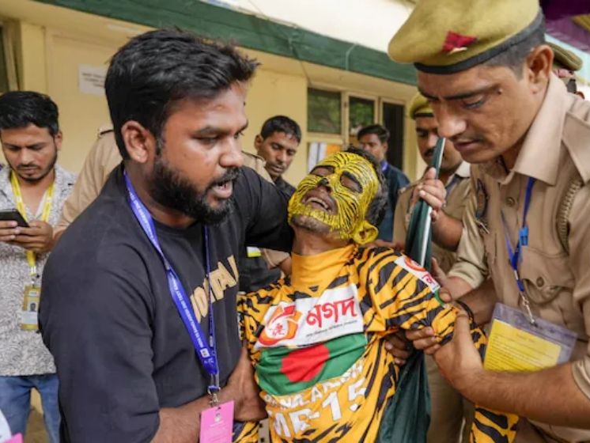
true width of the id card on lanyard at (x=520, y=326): 15.2 cm.
